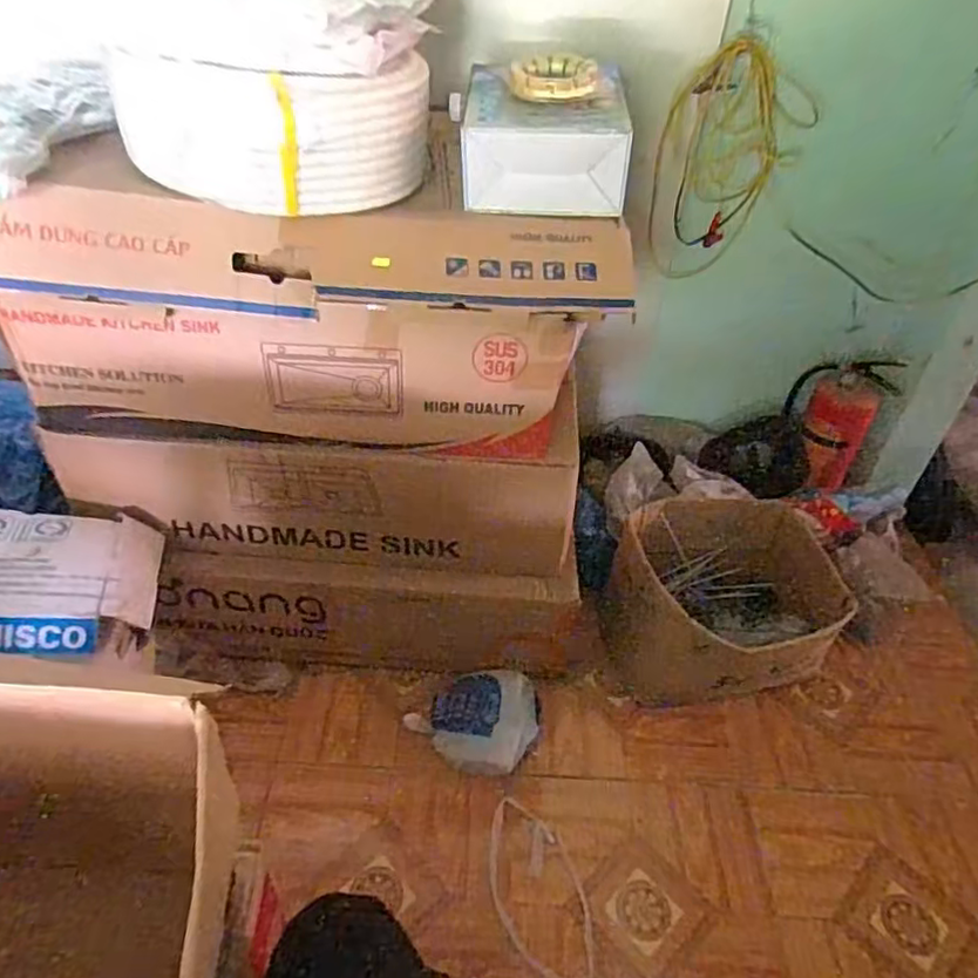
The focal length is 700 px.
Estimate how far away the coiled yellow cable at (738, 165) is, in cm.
132.0
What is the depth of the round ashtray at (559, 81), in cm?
96.3
